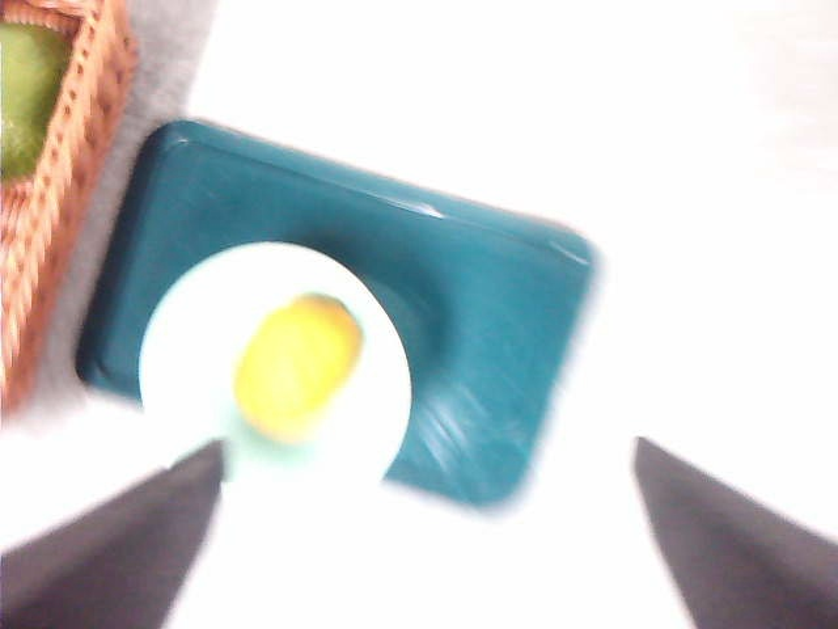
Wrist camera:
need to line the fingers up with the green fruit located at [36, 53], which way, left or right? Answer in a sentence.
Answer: The side of the gripper that the green fruit located at [36, 53] is on is the left.
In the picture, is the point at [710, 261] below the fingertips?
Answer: No.
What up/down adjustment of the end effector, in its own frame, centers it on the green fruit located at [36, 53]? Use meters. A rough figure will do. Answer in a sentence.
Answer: The up/down offset of the green fruit located at [36, 53] from the tool axis, in the tool frame, is 0.09 m up.
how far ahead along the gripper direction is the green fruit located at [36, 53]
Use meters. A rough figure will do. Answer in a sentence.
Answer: The fingertips would draw level with the green fruit located at [36, 53] after a forward move of 0.20 m.
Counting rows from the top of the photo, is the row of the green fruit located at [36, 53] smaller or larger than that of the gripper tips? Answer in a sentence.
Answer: The row number is smaller for the green fruit located at [36, 53].
